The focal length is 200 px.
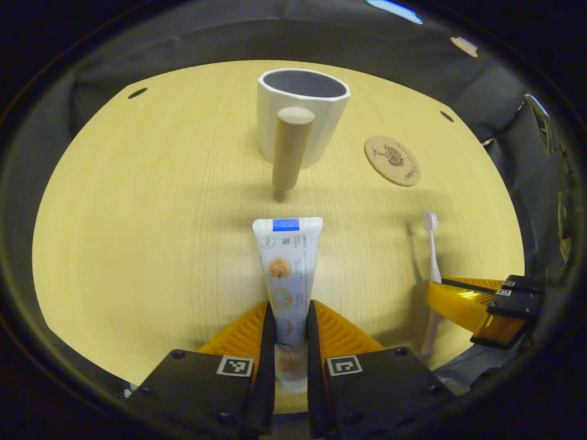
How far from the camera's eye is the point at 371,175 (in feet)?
0.738

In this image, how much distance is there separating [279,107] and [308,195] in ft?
0.338

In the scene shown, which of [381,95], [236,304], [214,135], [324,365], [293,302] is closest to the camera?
[324,365]

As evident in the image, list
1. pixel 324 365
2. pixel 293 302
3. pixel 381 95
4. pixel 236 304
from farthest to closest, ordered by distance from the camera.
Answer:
pixel 381 95 > pixel 236 304 > pixel 293 302 > pixel 324 365

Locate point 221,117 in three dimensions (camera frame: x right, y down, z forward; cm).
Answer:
(-10.1, -16.4, 22.7)

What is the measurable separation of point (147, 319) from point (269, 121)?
242 mm

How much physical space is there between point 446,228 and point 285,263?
25.3 centimetres

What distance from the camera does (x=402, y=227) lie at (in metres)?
0.204

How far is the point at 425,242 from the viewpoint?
0.202 meters

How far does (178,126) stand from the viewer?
21.3 cm

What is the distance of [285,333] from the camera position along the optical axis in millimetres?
111

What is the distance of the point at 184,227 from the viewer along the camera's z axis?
0.167 m

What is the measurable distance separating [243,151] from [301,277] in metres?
0.176

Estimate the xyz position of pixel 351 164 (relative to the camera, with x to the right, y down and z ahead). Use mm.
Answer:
(71, -78, 225)

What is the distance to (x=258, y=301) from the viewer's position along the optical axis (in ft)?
0.503

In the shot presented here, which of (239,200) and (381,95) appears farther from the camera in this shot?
(381,95)

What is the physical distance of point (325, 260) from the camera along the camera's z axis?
6.94 inches

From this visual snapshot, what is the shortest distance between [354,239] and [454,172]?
29.2 centimetres

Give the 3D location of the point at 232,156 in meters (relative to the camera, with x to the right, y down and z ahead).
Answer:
(-0.069, -0.082, 0.204)

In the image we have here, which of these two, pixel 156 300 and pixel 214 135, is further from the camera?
pixel 214 135

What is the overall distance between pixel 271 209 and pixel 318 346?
5.54 inches

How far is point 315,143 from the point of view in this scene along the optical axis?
0.177 metres
